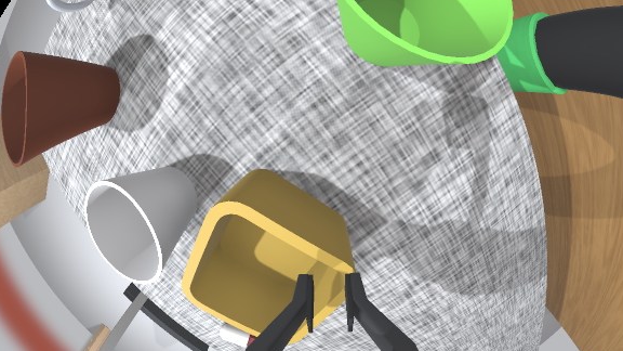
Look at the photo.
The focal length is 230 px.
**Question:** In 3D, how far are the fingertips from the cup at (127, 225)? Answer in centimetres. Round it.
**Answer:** 18 centimetres

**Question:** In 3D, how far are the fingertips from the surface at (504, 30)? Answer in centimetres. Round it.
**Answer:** 16 centimetres

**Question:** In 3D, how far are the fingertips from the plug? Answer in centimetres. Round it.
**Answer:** 21 centimetres

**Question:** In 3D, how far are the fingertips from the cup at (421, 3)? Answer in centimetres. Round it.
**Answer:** 20 centimetres

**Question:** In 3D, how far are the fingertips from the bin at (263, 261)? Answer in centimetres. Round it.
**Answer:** 11 centimetres

